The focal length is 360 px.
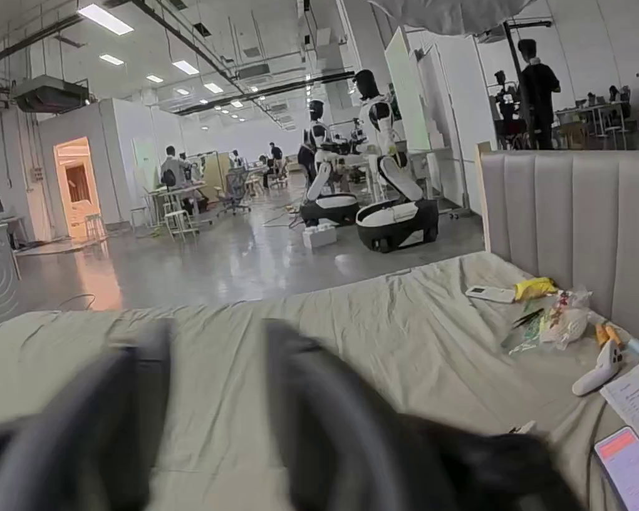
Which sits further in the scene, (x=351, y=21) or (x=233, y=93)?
(x=233, y=93)

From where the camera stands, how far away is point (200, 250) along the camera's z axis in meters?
4.497

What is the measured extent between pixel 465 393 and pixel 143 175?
766.4cm

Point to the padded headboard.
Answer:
(633, 230)

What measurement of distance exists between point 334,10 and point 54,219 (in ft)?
25.615

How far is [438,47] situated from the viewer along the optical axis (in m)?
3.060

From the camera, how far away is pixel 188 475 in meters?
0.502

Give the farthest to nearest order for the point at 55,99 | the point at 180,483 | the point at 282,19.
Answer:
the point at 282,19
the point at 55,99
the point at 180,483

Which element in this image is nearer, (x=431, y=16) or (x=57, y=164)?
(x=431, y=16)

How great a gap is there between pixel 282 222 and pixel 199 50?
14.615ft

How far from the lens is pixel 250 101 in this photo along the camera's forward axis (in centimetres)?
707.3

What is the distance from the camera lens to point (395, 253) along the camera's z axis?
9.860 feet

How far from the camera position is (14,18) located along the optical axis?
4004 millimetres

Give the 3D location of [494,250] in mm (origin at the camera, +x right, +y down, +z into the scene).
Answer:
(623, 11, 1197)

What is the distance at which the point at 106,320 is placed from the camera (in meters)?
1.148

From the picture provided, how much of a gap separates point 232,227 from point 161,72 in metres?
4.506

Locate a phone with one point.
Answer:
(633, 471)

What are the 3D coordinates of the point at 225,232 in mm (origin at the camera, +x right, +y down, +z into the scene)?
(-1449, -349, 5371)

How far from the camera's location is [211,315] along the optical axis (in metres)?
1.166
